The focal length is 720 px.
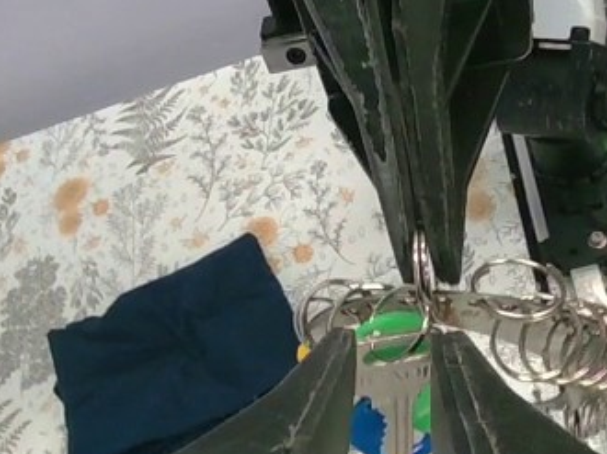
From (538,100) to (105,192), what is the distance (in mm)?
509

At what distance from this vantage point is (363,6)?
0.152 metres

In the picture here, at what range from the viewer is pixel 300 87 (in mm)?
776

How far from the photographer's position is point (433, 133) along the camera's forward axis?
150mm

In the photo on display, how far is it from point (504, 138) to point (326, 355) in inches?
21.68

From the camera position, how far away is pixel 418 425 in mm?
157

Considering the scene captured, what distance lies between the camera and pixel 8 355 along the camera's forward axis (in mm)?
751

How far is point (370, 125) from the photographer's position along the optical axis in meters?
0.154

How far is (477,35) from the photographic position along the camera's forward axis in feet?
0.623

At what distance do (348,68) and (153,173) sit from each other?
2.199ft

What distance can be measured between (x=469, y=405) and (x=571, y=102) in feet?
1.358

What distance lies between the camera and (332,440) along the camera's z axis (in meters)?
0.092

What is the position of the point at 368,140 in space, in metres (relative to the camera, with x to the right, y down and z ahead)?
(0.014, -0.018, 0.154)

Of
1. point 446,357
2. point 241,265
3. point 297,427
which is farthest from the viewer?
point 241,265

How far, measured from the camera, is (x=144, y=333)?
2.069ft

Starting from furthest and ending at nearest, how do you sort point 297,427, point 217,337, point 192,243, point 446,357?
point 192,243
point 217,337
point 446,357
point 297,427

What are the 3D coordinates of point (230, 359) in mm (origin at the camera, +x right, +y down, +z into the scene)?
(-57, 107, 589)

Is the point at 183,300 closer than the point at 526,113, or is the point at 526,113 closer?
the point at 526,113

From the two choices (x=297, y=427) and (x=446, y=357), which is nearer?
(x=297, y=427)

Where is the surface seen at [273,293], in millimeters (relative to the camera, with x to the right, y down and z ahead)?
(-25, 57, 623)

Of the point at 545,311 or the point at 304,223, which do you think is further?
the point at 304,223

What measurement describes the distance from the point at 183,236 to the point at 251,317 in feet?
0.531

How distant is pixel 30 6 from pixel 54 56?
71 mm
